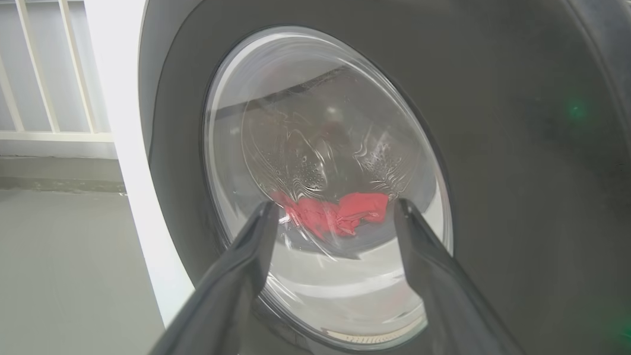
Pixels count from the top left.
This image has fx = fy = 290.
If you stretched a string from the surface at (11,214) straight to the surface at (33,136), how long would it be?
0.361 m.
From the camera, how far is the surface at (11,214)?
1.179 m.
How far from the camera would you say the surface at (37,93) is?
1.265 m.
Do you think the surface at (126,127) or the surface at (133,335) is closer to the camera?
The surface at (126,127).
Determine whether the surface at (82,227) or the surface at (33,136) is closer to the camera.
The surface at (82,227).
